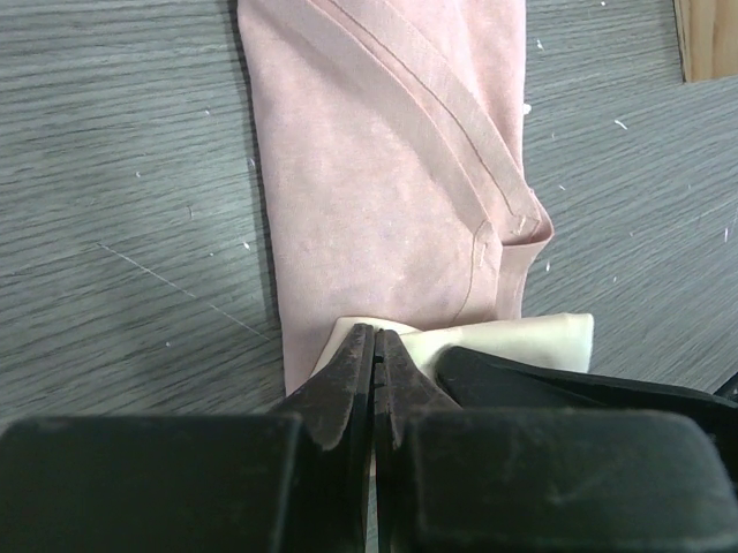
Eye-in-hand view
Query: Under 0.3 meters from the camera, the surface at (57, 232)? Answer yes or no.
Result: yes
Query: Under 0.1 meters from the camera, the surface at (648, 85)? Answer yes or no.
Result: no
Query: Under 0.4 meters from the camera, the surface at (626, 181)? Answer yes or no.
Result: yes
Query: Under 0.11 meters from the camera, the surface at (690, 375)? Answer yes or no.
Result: no
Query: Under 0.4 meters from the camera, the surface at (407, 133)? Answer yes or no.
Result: yes
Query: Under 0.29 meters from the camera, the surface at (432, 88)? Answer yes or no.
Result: yes
